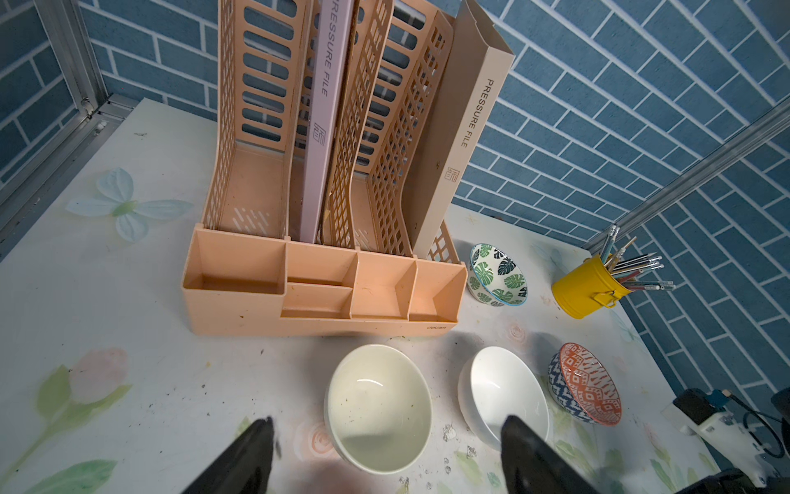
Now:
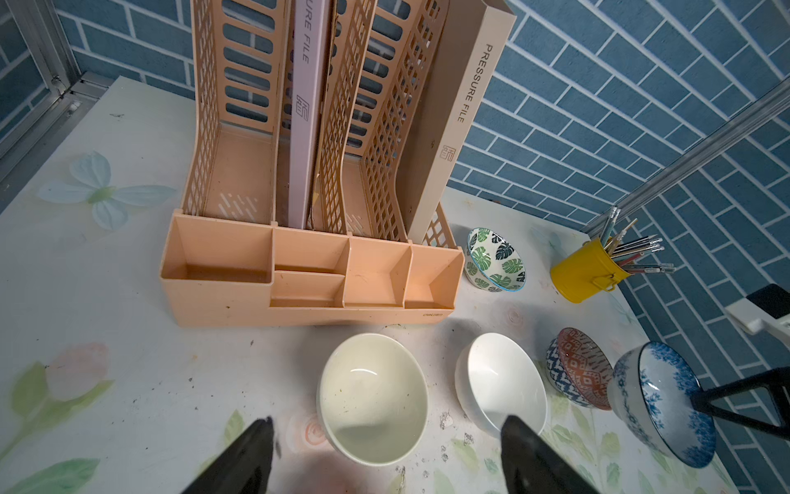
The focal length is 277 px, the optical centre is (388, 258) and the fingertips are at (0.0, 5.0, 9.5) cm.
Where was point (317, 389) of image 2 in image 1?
[325, 399]
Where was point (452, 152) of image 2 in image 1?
[456, 174]
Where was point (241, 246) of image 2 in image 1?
[255, 259]
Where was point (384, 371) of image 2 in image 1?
[389, 382]
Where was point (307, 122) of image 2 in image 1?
[323, 146]
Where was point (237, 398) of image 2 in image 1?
[247, 405]
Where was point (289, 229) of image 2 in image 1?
[301, 244]
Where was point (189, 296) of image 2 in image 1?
[206, 305]
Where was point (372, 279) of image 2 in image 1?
[378, 292]
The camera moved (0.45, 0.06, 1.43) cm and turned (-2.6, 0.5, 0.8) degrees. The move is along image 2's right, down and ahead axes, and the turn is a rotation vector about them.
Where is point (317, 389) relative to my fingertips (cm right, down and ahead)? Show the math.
In image 1: (325, 399)
Lens distortion: small
Without the rotation = (325, 399) rotated by (2.6, -0.5, -0.8) degrees = (326, 385)
Parallax in x = 326 - 317 = 9 px, too small to triangulate
Estimated depth: about 25.8 cm
Right of the camera: about -6.5 cm
Down from the camera: about 11.4 cm
From the fingertips = (right, down, depth) - fingertips = (-6.5, 11.4, 25.8) - (0.0, 5.0, 9.5) = (-6.5, 6.4, 16.3) cm
Between the fingers? no
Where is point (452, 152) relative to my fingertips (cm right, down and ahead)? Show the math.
In image 1: (456, 174)
Lens distortion: small
Without the rotation = (456, 174) rotated by (2.6, -0.5, -0.8) degrees = (453, 159)
Parallax in y = 159 - 152 = 7 px, too small to triangulate
Estimated depth: about 27.7 cm
Right of the camera: about 6.5 cm
Down from the camera: about -10.0 cm
From the fingertips = (right, down, depth) - fingertips = (6.5, -10.0, 27.7) - (0.0, 5.0, 9.5) = (6.5, -15.0, 18.2) cm
Between the fingers? no
